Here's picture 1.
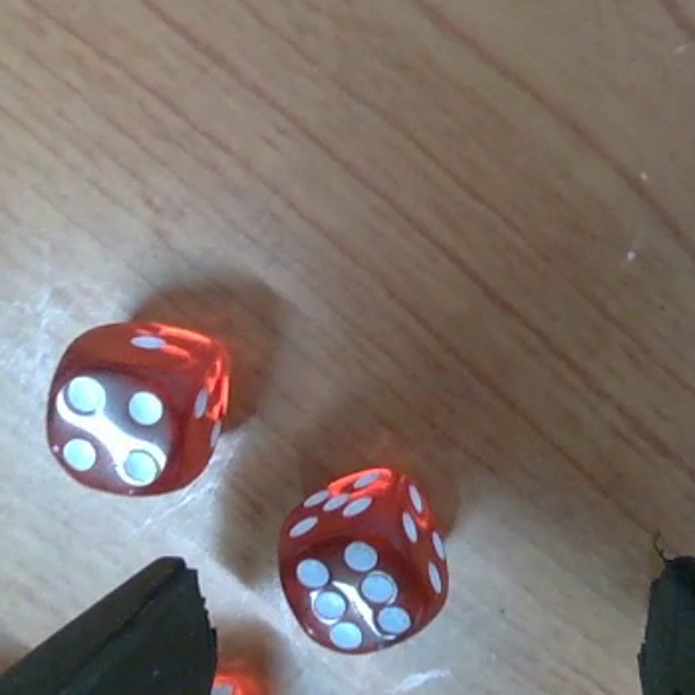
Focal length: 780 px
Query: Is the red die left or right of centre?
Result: left
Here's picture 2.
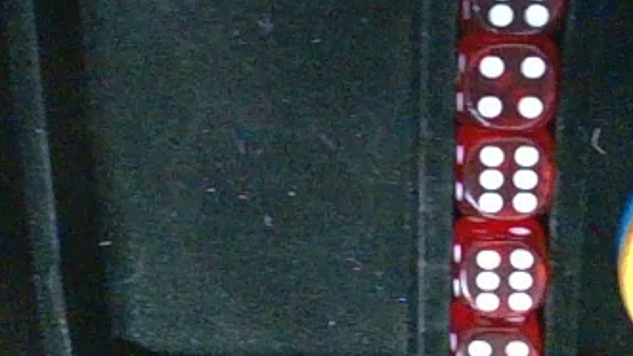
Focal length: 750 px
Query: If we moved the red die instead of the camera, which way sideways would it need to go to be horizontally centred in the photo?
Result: left
